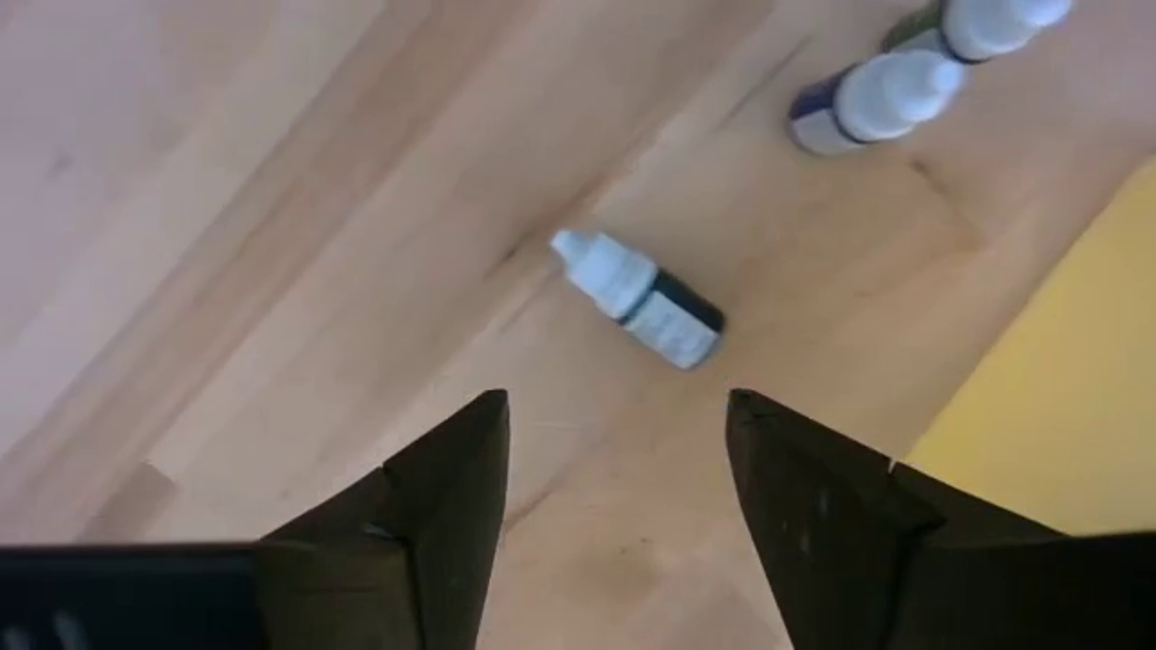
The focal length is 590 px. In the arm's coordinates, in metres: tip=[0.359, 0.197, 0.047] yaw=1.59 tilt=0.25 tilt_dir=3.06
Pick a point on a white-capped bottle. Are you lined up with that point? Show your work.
White-capped bottle: at (640, 295)
Where the gripper would land: (607, 366)
Error right in the picture ≈ 0.006 m
Error up in the picture ≈ 0.021 m
Picture right, in the arm's axes = (cos(yaw), sin(yaw)) = (cos(1.59), sin(1.59)) = (-0.019, 1.000)
Picture up, in the arm's axes = (-sin(yaw), cos(yaw)) = (-1.000, -0.019)
Move = error right × picture right + error up × picture up = 0.006 × (-0.019, 1.000) + 0.021 × (-1.000, -0.019) = (-0.021, 0.006) m
New position = tip + move = (0.359, 0.197) + (-0.021, 0.006) = (0.338, 0.203) m
Distance to move = √((-0.021)² + 0.006²) = 0.022 m
Lined up (within 0.02 m)? 0.022 ≥ 0.02, so no
